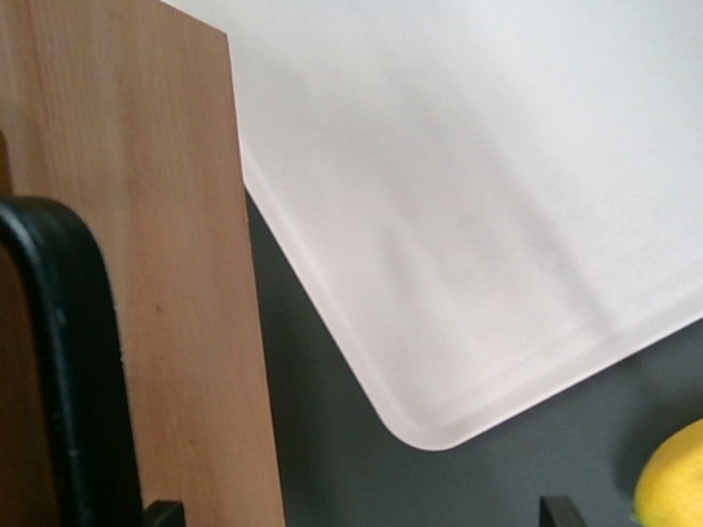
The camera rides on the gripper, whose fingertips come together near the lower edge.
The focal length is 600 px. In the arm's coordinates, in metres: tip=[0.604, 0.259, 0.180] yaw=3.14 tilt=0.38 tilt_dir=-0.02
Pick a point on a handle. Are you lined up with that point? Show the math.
Handle: at (76, 393)
Where the gripper would land: (508, 355)
Gap right in the image ≈ -0.017 m
Gap up in the image ≈ 0.046 m (as if seen from straight overhead; perspective puts the point's pixel below the landing spot)
Image right, in the arm's axes = (cos(yaw), sin(yaw)) = (cos(3.14), sin(3.14)) = (-1.000, 0.002)
Image up, in the arm's axes = (-sin(yaw), cos(yaw)) = (-0.002, -1.000)
Move = gap right * image right + gap up * image up = -0.017 * (-1.000, 0.002) + 0.046 * (-0.002, -1.000) = (0.017, -0.046) m
Goal = tip + move = (0.604, 0.259) + (0.017, -0.046) = (0.621, 0.213) m
Distance to move = sqrt(0.017^2 + (-0.046)^2) = 0.049 m
Lined up (within 0.02 m)? 0.049 >= 0.02, so no
